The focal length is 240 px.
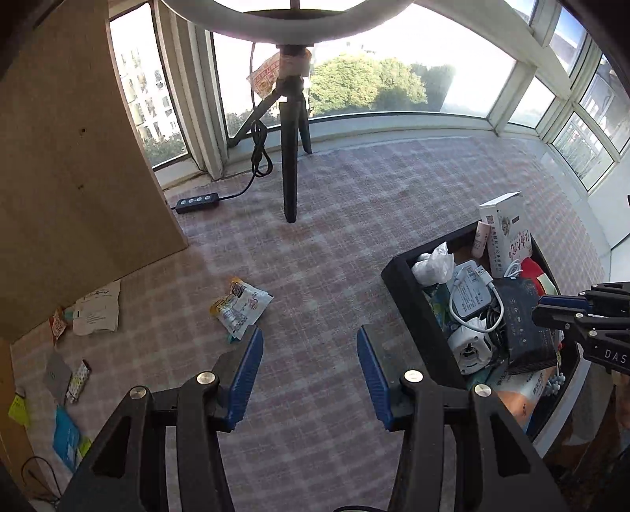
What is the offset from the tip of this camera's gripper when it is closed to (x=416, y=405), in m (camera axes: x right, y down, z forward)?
(0.032, 0.009, -0.071)

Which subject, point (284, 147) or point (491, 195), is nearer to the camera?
point (284, 147)

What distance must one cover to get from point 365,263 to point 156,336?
24.3 cm

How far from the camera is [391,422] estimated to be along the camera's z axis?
0.198 ft

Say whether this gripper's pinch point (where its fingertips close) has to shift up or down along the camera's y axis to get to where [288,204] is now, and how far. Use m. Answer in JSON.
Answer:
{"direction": "up", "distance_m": 0.100}

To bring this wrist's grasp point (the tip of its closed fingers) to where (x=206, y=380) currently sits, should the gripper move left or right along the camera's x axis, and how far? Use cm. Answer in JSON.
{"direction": "left", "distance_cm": 3.6}

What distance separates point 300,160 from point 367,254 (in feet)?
0.556

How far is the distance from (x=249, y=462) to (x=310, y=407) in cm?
8.5

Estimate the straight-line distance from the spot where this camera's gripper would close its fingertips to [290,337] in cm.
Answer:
10.4

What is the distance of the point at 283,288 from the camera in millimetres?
246

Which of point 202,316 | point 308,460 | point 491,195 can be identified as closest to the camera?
point 308,460

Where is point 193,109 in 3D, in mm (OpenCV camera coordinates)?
(-135, -174, 211)

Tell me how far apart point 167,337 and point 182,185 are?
20.9cm

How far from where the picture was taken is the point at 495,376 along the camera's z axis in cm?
19.0

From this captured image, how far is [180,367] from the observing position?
19.9 centimetres

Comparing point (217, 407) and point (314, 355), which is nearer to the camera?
point (217, 407)

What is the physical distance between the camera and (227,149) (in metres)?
0.307

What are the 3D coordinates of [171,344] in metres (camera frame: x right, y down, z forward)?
(-0.144, 0.084, 0.208)

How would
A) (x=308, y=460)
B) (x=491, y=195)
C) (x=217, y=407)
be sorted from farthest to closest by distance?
(x=491, y=195), (x=308, y=460), (x=217, y=407)

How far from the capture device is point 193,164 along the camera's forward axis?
11.89 inches

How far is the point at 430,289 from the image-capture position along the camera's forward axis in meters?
0.230

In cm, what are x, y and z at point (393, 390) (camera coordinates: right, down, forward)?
(2.7, 4.2, 6.9)

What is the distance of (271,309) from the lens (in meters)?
0.235

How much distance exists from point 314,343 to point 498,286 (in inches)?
8.81

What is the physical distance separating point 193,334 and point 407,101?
21.57 inches

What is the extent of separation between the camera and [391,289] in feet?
0.792

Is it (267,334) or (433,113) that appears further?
(433,113)
